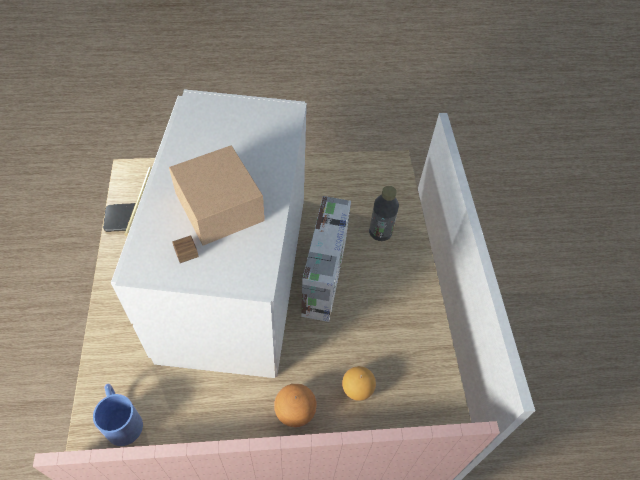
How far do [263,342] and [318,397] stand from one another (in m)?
0.193

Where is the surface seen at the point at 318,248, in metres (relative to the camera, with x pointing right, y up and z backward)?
(-0.003, -0.016, -1.108)

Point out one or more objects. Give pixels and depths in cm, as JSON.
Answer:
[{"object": "box", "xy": [325, 259], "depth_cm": 109.4}, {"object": "mug", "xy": [116, 417], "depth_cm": 105.8}]

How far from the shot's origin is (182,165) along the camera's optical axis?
0.925m

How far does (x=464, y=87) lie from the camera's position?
2.774 m

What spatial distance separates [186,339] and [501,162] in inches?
74.06

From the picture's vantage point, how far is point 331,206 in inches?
45.98

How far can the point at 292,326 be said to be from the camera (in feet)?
3.879

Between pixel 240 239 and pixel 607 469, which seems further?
pixel 607 469

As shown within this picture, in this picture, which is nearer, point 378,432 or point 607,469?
point 378,432

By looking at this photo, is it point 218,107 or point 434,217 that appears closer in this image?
point 218,107

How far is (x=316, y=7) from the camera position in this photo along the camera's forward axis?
3.095 m

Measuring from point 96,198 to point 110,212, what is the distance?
106.9 centimetres

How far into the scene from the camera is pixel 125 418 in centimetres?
105.8

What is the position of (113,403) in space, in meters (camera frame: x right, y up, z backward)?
(-0.369, -0.292, -1.026)

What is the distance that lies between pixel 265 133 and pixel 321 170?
1.232 ft

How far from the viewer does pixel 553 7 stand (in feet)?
10.456

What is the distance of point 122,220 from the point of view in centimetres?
130.6
